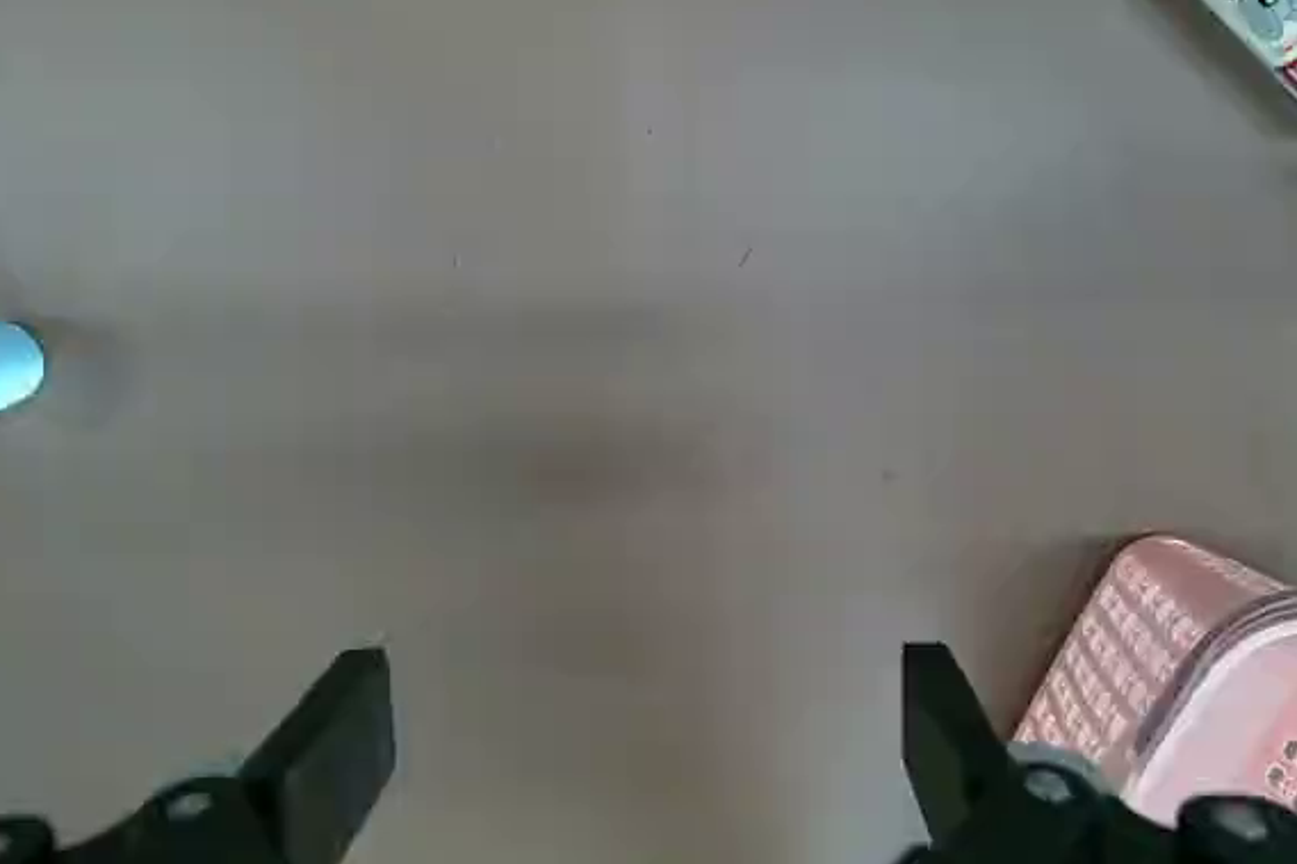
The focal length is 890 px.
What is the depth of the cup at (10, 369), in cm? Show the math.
Real size ≈ 6.1 cm
Edge pixels: (10, 322), (10, 411)
Size in the image = 411 - 322 = 89 px
Distance = focal length · real size / size in the image = 890 · 6.1 / 89 = 61.0 cm
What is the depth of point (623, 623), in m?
0.622
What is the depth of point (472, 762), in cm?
64.4
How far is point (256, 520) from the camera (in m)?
0.623
